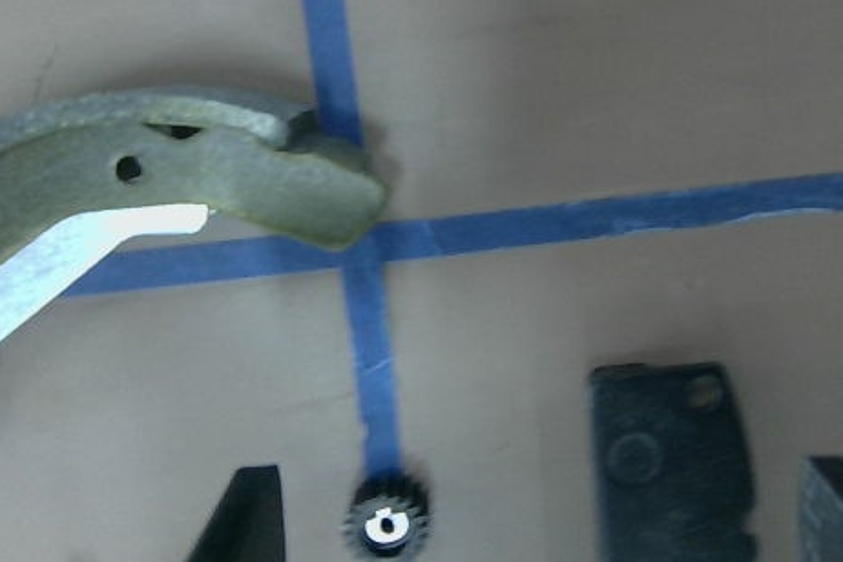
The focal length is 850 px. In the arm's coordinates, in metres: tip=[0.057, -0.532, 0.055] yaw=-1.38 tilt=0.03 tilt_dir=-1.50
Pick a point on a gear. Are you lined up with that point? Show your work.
Gear: pixel (387, 520)
Going straight down, the gripper lands at: (512, 371)
Error right in the image ~ -0.033 m
Error up in the image ~ -0.036 m
Image right, in the arm's axes = (cos(yaw), sin(yaw)) = (cos(-1.38), sin(-1.38)) = (0.190, -0.982)
Image up, in the arm's axes = (-sin(yaw), cos(yaw)) = (0.982, 0.190)
Move = error right * image right + error up * image up = -0.033 * (0.190, -0.982) + (-0.036) * (0.982, 0.190) = (-0.042, 0.026) m
Goal = tip + move = (0.057, -0.532) + (-0.042, 0.026) = (0.015, -0.506) m
Length of the move = sqrt((-0.042)**2 + 0.026**2) = 0.049 m
Lined up (within 0.02 m)? 0.049 >= 0.02, so no
